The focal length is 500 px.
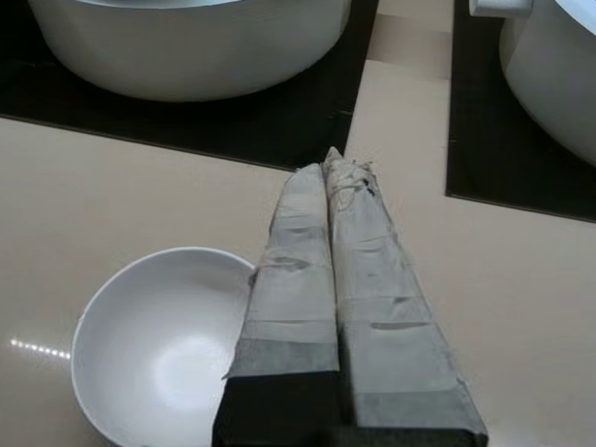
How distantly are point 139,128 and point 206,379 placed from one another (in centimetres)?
22.9

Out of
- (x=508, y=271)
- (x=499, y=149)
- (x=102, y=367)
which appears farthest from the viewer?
(x=499, y=149)

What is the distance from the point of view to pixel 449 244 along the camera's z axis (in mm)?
369

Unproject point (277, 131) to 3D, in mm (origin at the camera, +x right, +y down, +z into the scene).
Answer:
(-17, -79, 427)

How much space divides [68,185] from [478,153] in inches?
13.13

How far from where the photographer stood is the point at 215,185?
392 mm

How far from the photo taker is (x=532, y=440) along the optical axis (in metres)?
0.29

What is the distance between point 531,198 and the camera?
39.2cm

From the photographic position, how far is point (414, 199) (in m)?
0.39

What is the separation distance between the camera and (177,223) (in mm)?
372

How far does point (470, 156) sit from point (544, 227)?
0.264 ft

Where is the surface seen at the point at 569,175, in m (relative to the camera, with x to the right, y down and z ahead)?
(0.219, -0.039, 0.406)

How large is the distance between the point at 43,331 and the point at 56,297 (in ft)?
0.08

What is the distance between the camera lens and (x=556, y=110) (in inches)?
15.68

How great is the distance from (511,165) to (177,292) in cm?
28.5

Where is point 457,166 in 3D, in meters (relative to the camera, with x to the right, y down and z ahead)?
(0.130, -0.046, 0.409)

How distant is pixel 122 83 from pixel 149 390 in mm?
258

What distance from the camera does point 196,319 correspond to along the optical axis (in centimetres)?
31.7

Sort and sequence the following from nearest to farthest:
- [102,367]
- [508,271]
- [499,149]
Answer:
1. [102,367]
2. [508,271]
3. [499,149]

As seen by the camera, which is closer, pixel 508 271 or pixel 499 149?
pixel 508 271

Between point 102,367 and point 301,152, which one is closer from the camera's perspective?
point 102,367

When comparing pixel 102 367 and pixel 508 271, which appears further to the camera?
pixel 508 271

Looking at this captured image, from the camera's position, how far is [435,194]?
396 mm
